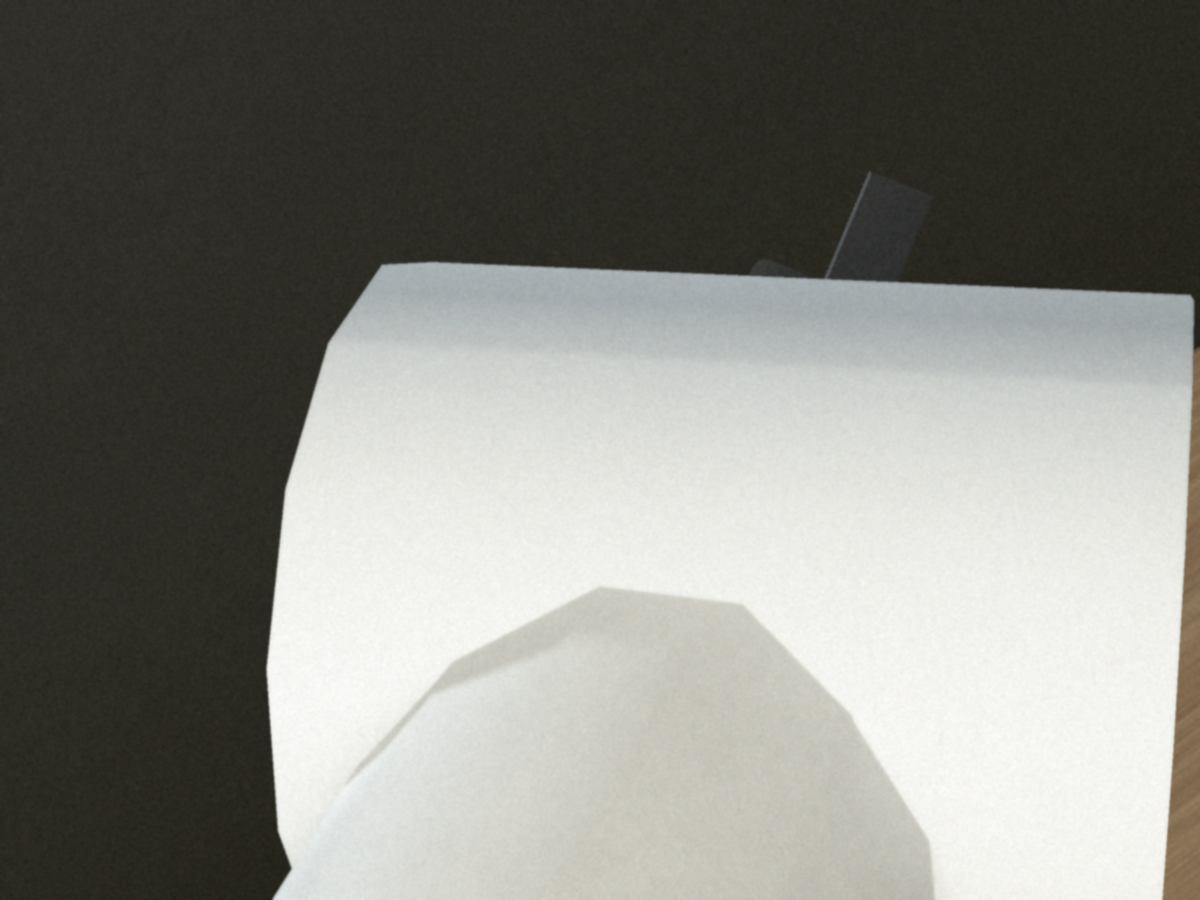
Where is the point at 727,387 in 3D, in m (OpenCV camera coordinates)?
(0.012, -0.006, 0.201)

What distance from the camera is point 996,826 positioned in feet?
0.619

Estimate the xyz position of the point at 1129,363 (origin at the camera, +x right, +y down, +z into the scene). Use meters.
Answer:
(0.047, -0.008, 0.197)

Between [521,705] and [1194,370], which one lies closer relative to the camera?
[521,705]

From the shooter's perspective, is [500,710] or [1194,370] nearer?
[500,710]

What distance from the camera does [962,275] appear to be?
118.9 cm

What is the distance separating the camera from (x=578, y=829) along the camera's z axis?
175mm

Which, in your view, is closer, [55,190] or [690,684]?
[690,684]

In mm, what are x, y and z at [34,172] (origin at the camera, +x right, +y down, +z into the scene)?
(-199, -98, 785)

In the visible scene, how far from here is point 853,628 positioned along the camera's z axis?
19.0cm

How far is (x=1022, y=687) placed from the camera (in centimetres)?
18.6

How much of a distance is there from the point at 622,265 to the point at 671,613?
82.8 cm

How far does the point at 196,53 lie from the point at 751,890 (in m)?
0.658

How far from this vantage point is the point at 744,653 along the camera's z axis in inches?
7.44

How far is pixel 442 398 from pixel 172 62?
2.006ft

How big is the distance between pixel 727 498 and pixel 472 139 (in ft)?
2.366

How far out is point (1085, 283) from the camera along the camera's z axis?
1.272m

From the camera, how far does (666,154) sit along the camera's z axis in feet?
3.210

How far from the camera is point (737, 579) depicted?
0.632 feet

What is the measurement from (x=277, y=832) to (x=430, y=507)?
1.003 m

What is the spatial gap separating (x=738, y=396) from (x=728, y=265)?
866mm
